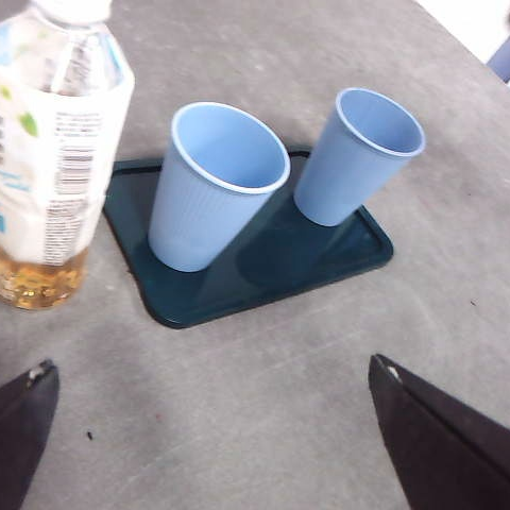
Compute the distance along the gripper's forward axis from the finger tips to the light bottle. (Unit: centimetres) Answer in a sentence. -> Only counting the approach direction, the light bottle is forward of the fingertip plane by 11.7cm.
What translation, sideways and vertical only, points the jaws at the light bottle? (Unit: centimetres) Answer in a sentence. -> To point right at the light bottle, I need to shift 7.5cm left and 3.5cm up.
